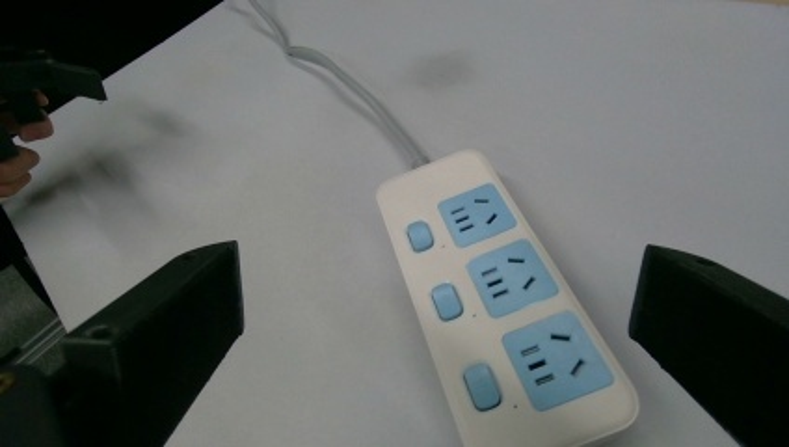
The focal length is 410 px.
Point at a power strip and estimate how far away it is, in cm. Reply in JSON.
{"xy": [534, 382], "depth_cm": 16.4}
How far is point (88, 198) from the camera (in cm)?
38.1
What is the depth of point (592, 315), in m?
0.20
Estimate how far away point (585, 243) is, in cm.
22.5
